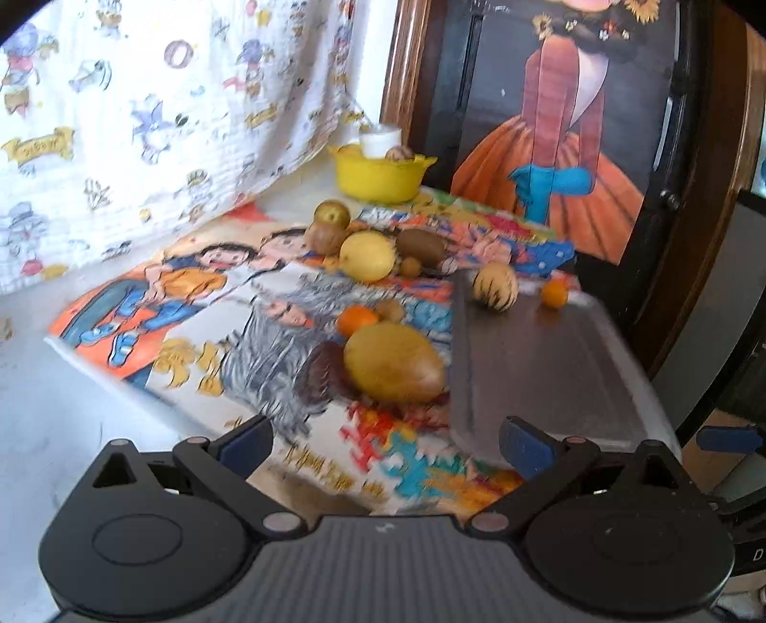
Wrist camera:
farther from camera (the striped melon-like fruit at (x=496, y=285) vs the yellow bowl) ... The yellow bowl
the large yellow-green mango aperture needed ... 0.06 m
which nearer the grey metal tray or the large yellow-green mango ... The large yellow-green mango
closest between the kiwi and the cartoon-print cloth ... The cartoon-print cloth
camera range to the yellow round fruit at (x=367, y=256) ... 0.36 m
